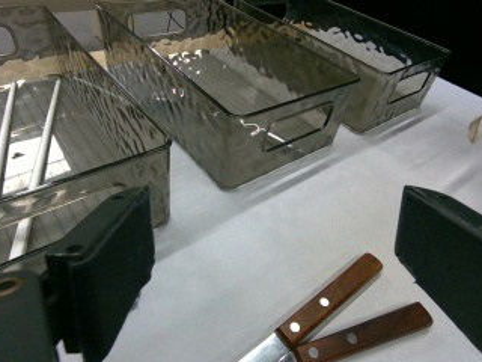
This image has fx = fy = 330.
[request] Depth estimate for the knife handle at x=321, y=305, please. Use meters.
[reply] 0.21 meters from the camera.
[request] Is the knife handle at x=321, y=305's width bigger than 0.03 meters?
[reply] No.
